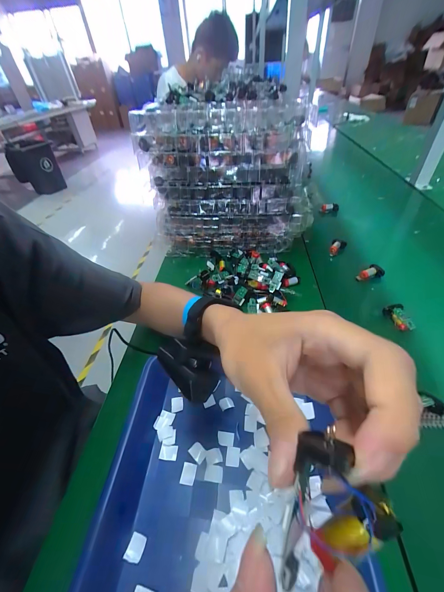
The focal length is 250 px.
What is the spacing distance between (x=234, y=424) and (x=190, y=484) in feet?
0.26

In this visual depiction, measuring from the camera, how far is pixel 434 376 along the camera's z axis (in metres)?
0.59

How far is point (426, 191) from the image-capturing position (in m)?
0.78

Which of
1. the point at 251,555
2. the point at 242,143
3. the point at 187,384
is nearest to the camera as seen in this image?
the point at 251,555

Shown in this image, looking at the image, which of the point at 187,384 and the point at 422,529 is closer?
the point at 187,384

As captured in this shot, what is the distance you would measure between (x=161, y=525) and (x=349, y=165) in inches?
47.43

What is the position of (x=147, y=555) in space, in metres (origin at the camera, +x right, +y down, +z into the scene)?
(-0.070, 0.244, 0.231)

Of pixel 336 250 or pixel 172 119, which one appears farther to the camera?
pixel 336 250

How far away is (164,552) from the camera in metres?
0.23

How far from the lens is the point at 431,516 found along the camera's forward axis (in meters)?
0.32

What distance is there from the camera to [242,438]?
29.8 cm

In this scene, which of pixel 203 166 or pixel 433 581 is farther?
pixel 203 166

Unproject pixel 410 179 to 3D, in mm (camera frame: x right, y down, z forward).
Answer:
(642, -396, 839)

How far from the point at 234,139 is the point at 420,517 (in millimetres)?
620

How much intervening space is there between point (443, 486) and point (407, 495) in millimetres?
45

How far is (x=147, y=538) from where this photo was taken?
0.785 feet

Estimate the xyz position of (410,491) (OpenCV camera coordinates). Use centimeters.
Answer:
(25.8, 26.7, 33.6)

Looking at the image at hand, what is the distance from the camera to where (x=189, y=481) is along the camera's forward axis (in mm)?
271

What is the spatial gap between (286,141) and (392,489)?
0.57 metres

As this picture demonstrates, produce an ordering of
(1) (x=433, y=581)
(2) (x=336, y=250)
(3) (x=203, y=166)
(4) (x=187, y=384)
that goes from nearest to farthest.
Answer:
(4) (x=187, y=384) < (1) (x=433, y=581) < (3) (x=203, y=166) < (2) (x=336, y=250)

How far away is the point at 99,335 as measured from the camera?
4.610 feet

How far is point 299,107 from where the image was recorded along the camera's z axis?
16.00 inches

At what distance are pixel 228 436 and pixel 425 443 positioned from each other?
0.28 m
